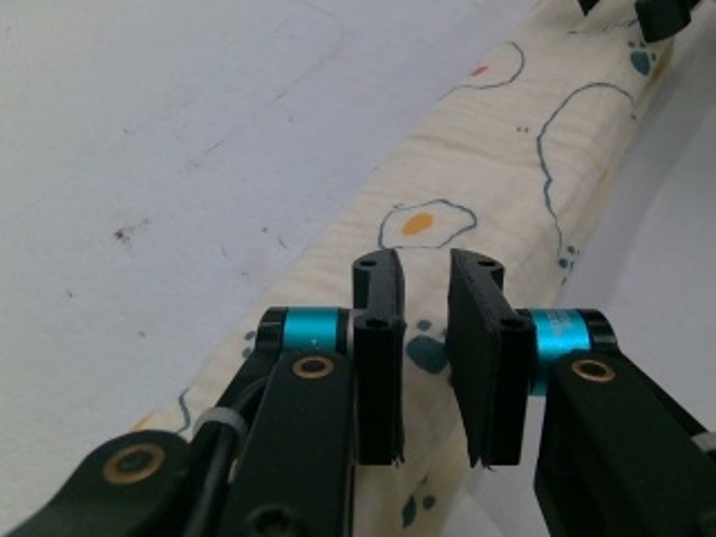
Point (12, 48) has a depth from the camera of 24.8 cm.
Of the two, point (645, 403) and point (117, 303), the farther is point (117, 303).
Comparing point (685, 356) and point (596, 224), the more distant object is point (596, 224).
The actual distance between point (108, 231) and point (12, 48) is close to 14.2 cm.
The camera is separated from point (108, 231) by 18.3 cm.
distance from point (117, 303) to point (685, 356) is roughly 18.8 cm
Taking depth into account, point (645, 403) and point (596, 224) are 13.4 cm apart.
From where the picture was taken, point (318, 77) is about 23.4 cm away.
